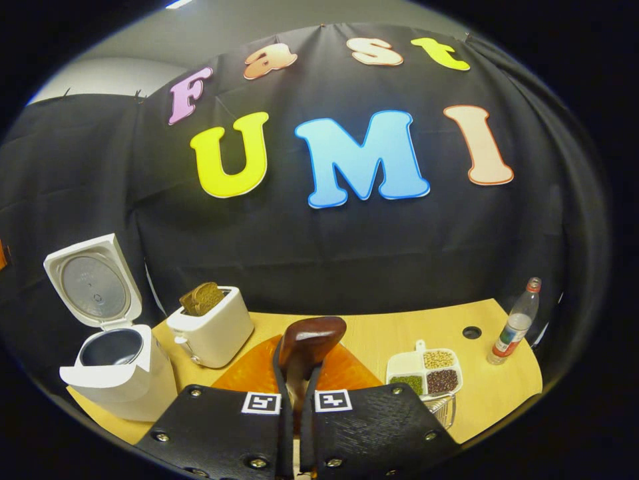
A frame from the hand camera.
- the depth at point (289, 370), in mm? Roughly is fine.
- 88 mm, roughly.
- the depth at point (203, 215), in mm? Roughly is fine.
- 675 mm, roughly.
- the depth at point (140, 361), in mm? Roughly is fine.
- 209 mm, roughly.
